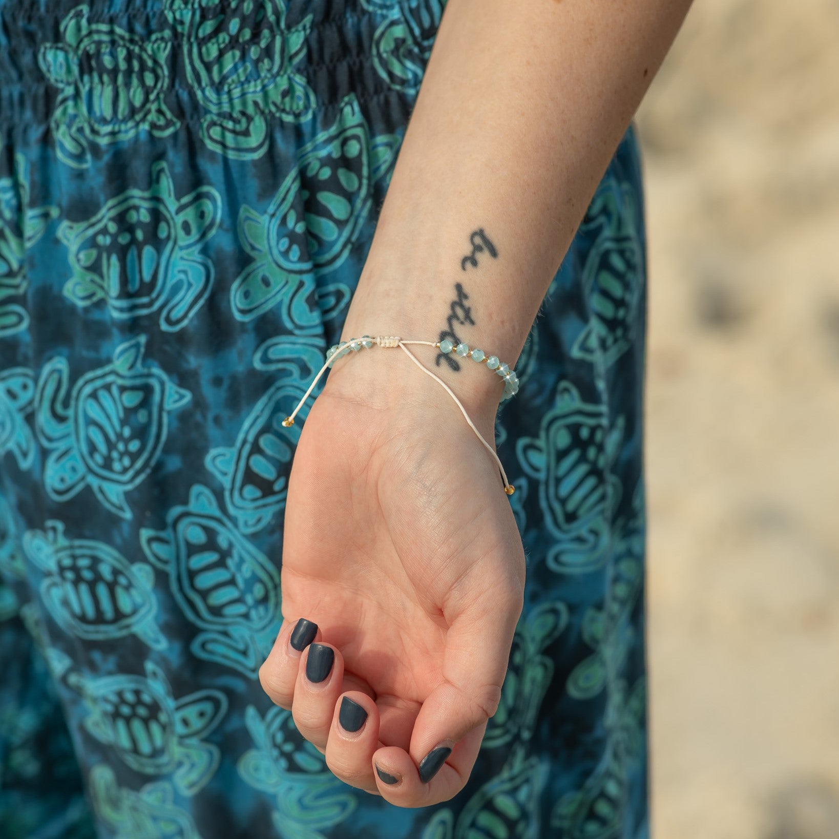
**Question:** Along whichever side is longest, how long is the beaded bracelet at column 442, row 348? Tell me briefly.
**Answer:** Along its longest axis, the beaded bracelet at column 442, row 348 measures 0.060 metres.

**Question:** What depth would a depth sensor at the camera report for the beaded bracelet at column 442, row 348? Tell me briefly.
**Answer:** The z-distance from the camera to the beaded bracelet at column 442, row 348 is 0.449 metres.

